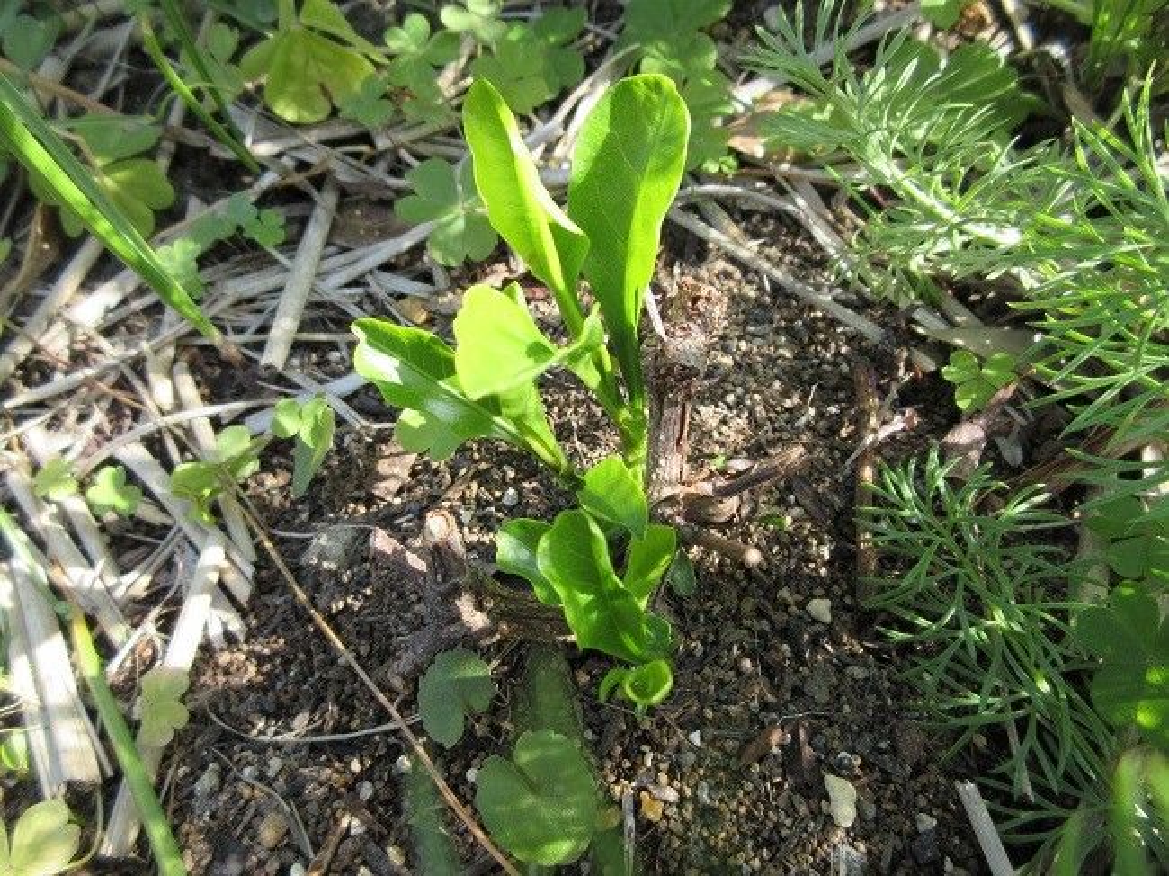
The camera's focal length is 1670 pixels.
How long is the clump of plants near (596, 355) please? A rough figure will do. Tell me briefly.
Best guess, 12 cm.

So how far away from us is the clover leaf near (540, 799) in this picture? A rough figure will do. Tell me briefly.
33 cm or so.

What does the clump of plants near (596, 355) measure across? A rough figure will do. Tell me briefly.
I'd say 5 cm.

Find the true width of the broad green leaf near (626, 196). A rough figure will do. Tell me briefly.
2 cm or so.

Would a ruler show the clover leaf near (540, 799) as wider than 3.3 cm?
No.

